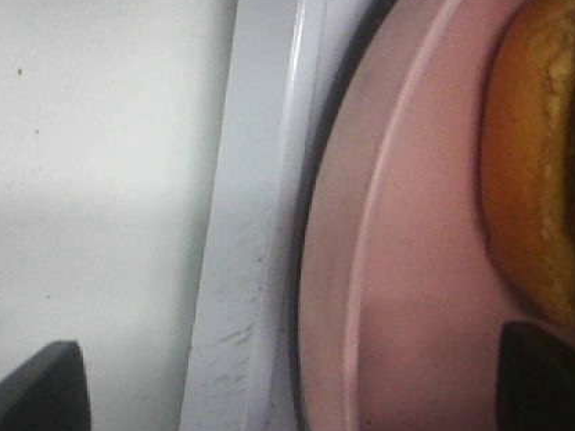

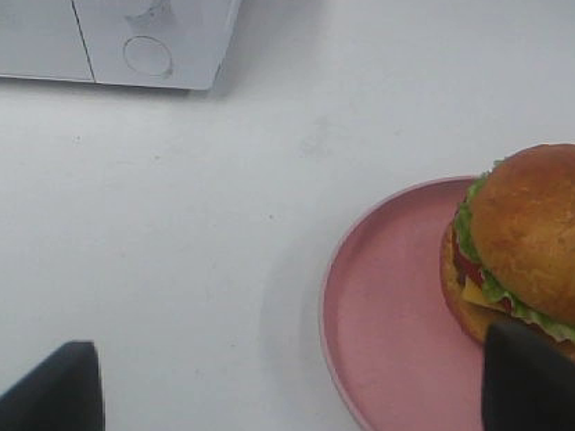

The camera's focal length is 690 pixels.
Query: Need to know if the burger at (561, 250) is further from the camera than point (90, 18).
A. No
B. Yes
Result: A
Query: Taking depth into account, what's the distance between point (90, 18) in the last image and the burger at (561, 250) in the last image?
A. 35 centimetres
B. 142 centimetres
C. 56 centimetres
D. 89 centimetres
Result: A
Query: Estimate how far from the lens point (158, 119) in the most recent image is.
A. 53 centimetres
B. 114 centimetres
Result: A
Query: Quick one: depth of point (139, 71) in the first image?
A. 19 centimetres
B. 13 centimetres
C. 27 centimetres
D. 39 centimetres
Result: A
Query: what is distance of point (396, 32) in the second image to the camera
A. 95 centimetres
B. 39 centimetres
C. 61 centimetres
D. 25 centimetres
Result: C
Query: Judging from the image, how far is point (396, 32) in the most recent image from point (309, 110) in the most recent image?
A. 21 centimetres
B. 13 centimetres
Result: B
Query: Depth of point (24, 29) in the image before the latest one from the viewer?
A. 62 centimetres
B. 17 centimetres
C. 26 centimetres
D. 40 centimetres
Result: B
